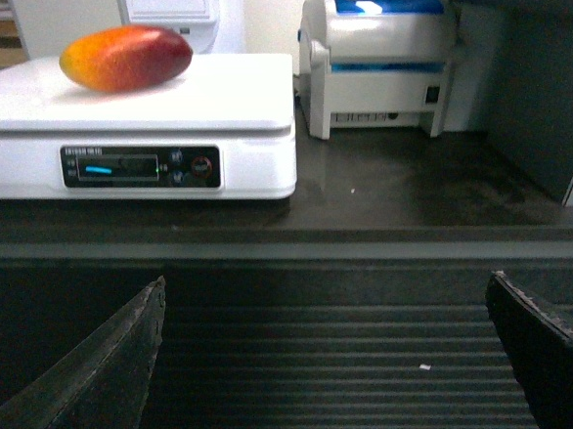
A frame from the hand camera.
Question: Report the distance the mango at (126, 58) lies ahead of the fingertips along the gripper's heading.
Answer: 0.294 m

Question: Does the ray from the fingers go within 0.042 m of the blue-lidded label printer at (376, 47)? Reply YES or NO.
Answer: NO

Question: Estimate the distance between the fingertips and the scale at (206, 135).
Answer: 0.244 m

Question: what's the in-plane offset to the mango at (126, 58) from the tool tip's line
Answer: left by 0.156 m, up by 0.005 m

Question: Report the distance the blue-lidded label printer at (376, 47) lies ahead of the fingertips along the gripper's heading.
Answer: 0.405 m

